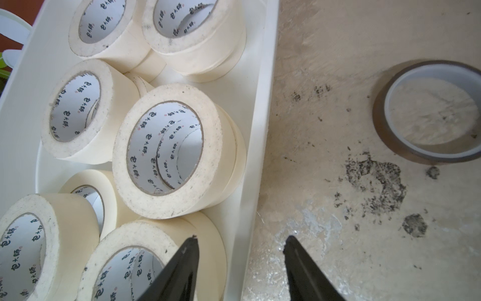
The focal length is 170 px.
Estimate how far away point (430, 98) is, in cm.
16.8
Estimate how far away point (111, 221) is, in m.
0.199
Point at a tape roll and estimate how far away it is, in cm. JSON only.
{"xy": [89, 104], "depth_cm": 24.3}
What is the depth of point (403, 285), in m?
0.146
